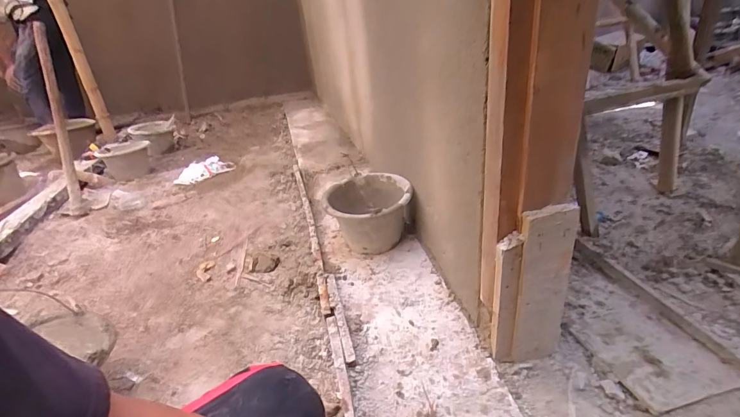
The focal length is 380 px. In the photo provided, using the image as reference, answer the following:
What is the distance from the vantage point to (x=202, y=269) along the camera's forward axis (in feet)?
3.761

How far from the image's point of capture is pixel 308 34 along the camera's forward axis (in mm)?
2545

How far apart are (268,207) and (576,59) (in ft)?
3.949

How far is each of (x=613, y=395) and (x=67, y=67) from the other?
9.648 feet

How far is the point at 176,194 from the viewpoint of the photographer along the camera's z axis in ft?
5.409

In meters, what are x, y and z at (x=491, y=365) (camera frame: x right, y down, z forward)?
(0.237, 0.306, 0.737)

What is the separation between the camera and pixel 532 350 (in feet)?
2.421

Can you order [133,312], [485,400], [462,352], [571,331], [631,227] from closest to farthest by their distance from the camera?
1. [485,400]
2. [462,352]
3. [571,331]
4. [133,312]
5. [631,227]

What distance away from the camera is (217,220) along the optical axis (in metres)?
1.412

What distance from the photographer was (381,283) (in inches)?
38.00

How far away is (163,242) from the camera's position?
1.304 metres

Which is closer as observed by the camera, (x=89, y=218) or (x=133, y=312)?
(x=133, y=312)

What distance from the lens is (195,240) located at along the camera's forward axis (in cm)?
129.3

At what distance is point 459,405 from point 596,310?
47.1cm

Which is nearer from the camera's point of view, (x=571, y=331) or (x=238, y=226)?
(x=571, y=331)

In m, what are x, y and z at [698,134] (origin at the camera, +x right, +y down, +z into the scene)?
(1.560, -0.352, 1.793)

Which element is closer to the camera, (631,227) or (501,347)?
(501,347)

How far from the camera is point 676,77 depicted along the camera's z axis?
4.122ft

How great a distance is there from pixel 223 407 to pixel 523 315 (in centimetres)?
52.9

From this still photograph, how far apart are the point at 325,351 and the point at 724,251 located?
1189 mm

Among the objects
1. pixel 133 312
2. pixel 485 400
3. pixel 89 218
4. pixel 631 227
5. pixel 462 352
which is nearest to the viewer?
pixel 485 400

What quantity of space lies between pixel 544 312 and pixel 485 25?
0.507 m

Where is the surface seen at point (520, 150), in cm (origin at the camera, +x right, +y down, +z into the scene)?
(22.7, -8.7, 56.9)
